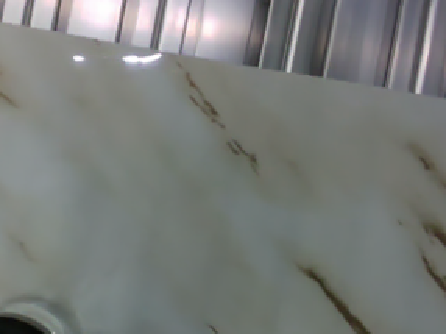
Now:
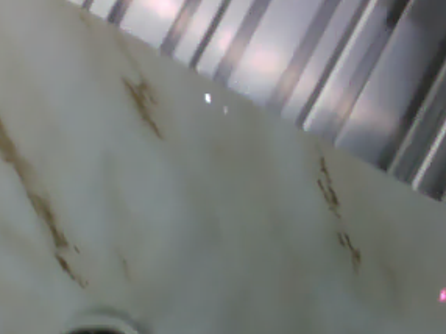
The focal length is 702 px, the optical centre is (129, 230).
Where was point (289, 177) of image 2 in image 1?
[158, 102]
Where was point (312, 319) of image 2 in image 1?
[229, 237]
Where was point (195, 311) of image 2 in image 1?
[109, 269]
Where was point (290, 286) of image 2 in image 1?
[196, 211]
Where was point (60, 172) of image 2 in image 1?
out of view
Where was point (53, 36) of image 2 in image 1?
out of view
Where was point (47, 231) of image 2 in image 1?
out of view
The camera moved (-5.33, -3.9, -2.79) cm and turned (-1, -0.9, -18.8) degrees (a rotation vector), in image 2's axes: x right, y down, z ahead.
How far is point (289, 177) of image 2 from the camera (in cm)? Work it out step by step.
In image 1: (158, 102)
Lens distortion: small
Without the rotation = (158, 102) rotated by (1, 0.9, 18.8) degrees = (211, 107)
Parallax in x = 211 - 289 = -78 px
Pixels from centre = 211 - 129 = 82 px
Depth = (focal length · move right - pixels from centre · move ahead) / parallax = (702 · (-5.33) - 82 · (-2.79)) / (-78) = (-3741.66 - (-228.78)) / (-78) = -3512.88 / (-78) = 45.0 cm
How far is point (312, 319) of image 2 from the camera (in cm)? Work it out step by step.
In image 1: (229, 237)
Lens distortion: small
Without the rotation = (229, 237) rotated by (1, 0.9, 18.8) degrees = (234, 259)
Parallax in x = 234 - 312 = -78 px
Pixels from centre = 234 - 129 = 105 px
Depth = (focal length · move right - pixels from centre · move ahead) / parallax = (702 · (-5.33) - 105 · (-2.79)) / (-78) = (-3741.66 - (-292.95)) / (-78) = -3448.71 / (-78) = 44.2 cm
